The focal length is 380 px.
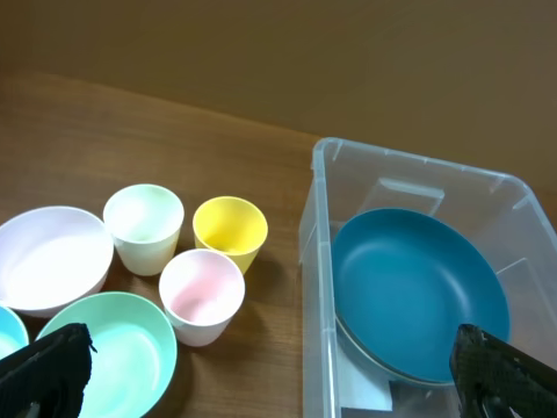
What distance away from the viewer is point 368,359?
0.360m

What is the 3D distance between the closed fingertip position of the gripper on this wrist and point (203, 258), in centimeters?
28.1

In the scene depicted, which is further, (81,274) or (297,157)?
(297,157)

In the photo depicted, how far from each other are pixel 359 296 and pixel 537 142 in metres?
0.449

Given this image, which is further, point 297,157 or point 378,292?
point 297,157

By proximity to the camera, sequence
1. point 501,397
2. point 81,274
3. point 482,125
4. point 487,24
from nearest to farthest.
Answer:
point 501,397, point 81,274, point 487,24, point 482,125

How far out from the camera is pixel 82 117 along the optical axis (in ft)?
1.833

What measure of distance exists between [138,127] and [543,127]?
64.2 cm

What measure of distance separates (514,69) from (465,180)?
212mm

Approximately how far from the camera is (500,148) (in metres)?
0.645

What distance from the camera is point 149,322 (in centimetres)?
36.6

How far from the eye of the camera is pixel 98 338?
36.5cm

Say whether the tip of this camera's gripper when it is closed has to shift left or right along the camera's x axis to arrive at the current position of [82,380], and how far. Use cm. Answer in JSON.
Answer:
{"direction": "left", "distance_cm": 4.6}

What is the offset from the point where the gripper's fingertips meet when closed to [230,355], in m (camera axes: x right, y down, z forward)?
(-0.047, 0.117, 0.290)

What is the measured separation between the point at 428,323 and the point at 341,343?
0.111 meters

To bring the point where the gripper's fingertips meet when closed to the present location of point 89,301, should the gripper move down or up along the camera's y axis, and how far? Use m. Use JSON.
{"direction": "down", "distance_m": 0.052}

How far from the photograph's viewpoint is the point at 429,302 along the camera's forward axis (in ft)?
1.457

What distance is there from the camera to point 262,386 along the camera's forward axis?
14.69 inches

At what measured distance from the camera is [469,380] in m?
0.088

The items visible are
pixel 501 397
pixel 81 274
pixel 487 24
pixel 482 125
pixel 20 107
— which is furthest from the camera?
pixel 482 125

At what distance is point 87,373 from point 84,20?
593 millimetres

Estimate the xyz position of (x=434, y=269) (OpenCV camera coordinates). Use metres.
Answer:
(0.191, 0.075, 0.463)

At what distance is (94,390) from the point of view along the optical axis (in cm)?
33.7

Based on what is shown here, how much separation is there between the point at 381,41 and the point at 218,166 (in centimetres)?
29.0

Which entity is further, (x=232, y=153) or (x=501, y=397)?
(x=232, y=153)

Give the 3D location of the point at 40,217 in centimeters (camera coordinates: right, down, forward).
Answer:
(-25.4, 0.9, 39.6)

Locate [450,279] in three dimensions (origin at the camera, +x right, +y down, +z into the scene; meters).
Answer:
(0.208, 0.085, 0.455)
